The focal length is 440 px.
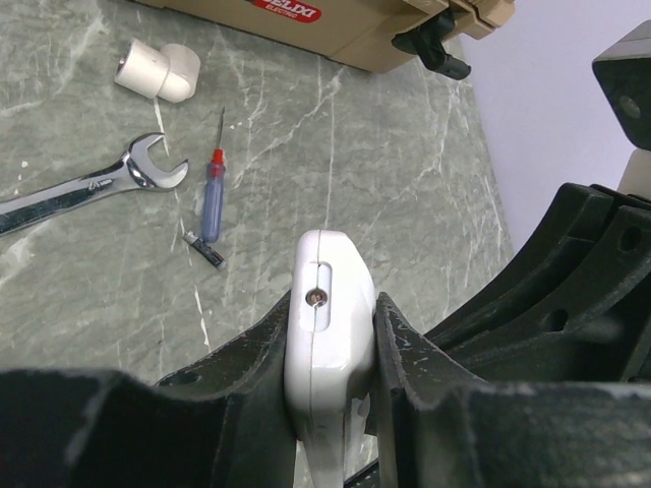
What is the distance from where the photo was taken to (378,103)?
1.946ft

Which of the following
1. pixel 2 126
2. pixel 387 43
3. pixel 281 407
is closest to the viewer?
pixel 281 407

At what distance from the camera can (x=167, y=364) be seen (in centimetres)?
34.7

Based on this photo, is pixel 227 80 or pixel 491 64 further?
pixel 491 64

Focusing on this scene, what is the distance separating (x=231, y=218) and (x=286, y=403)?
1.062 feet

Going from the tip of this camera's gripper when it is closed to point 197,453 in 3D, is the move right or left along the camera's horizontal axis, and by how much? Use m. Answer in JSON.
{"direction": "left", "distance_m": 0.022}

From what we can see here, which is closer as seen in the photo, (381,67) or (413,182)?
(381,67)

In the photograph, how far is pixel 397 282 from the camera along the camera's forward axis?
542 millimetres

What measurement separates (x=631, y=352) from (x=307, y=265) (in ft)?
0.329

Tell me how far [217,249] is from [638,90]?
328 mm

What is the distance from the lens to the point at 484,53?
0.807 metres

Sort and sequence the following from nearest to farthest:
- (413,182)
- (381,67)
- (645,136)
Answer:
1. (645,136)
2. (381,67)
3. (413,182)

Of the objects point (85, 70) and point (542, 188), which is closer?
point (85, 70)

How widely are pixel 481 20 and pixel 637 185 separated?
36.2 cm

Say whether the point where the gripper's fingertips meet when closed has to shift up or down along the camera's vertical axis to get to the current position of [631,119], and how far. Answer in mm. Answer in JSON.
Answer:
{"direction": "up", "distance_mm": 64}

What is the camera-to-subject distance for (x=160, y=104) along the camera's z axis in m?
0.387

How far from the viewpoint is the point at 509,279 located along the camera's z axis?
161mm

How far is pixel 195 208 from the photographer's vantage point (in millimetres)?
388

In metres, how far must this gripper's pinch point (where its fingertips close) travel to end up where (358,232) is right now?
0.369

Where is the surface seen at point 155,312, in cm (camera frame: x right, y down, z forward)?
(-13.0, 5.3, 34.9)

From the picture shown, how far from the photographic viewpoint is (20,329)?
0.964 feet

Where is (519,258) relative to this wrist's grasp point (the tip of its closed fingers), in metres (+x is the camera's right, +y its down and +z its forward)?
(0.069, -0.013, 0.015)

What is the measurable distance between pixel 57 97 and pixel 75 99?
12mm

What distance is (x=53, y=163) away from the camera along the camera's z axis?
32.6 cm

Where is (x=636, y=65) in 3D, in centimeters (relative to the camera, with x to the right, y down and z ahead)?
(10.0, -5.7, 13.2)

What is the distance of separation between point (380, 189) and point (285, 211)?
158 mm

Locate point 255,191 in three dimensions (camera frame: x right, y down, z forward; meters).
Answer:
(-0.066, -0.051, 0.433)
